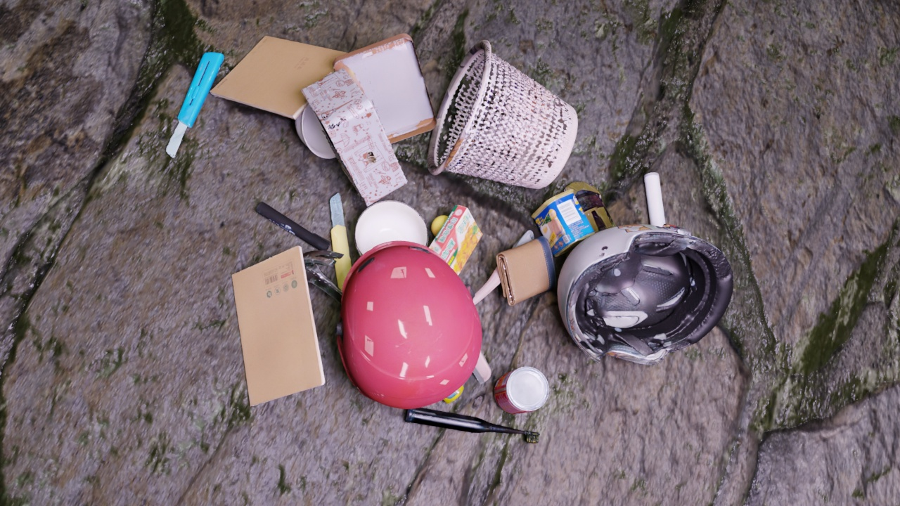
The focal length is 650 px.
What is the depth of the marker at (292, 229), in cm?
104.4
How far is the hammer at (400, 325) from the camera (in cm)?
98.4
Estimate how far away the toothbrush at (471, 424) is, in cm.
99.7
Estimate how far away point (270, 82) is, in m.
1.057
